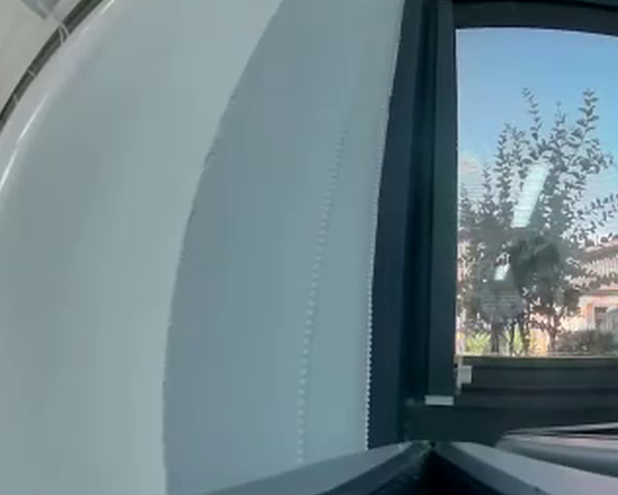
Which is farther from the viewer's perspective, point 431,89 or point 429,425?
point 431,89

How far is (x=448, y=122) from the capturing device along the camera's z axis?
1.275ft

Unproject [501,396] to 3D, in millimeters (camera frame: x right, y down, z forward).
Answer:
(194, 156, 236)

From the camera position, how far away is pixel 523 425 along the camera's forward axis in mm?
211

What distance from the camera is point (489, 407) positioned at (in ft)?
0.777

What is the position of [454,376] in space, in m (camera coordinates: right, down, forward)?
(0.149, 0.138, 0.267)

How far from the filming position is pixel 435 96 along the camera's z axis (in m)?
0.412

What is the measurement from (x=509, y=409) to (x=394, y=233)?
23.3 cm

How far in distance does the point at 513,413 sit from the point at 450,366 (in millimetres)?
87

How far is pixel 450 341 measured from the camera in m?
0.283

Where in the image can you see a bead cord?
(313, 255)

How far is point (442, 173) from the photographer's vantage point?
361 mm

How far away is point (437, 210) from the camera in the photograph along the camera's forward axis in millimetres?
345

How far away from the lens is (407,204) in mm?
325

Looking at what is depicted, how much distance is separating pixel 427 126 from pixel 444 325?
0.283 m

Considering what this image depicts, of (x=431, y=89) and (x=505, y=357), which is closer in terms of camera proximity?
(x=505, y=357)

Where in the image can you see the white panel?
(263,239)

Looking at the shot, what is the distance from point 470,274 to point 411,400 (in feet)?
0.569
